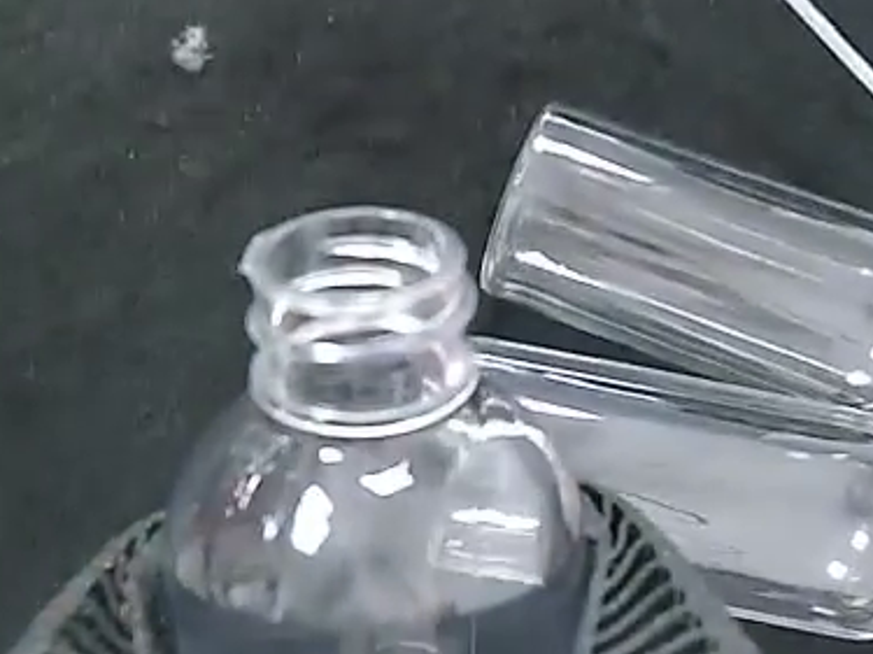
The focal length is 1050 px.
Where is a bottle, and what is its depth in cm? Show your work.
Location: (741, 278)
Endpoints: (749, 382), (811, 197)
Apparent size = sqrt((811 - 749)^2 + (382 - 197)^2) = 195 px
Physical size: about 3.8 cm
Distance from the camera = focal length * physical size / apparent size = 1050 * 3.8 / 195 = 20.5 cm
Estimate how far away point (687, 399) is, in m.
0.212
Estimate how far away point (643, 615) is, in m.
0.108
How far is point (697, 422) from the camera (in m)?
0.208
